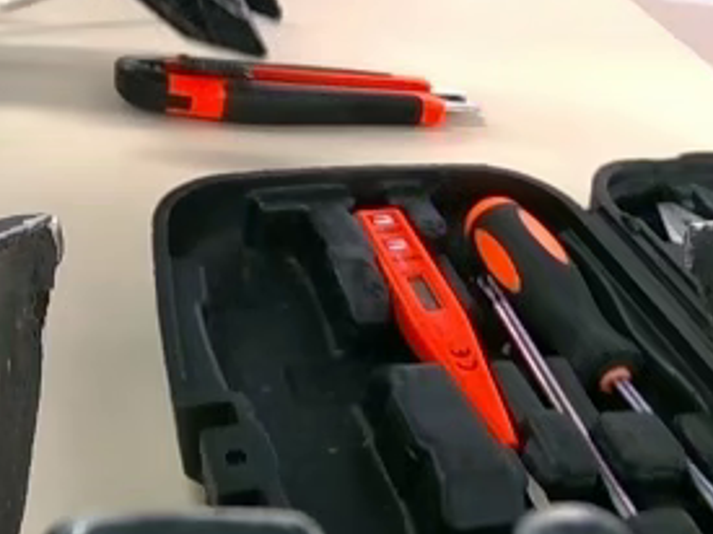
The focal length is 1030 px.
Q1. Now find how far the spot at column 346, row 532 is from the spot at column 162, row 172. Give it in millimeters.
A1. 187 mm

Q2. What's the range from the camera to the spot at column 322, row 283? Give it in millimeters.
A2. 311 mm

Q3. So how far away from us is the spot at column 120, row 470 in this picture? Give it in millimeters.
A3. 257 mm

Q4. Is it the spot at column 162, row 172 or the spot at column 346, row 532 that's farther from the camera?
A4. the spot at column 162, row 172

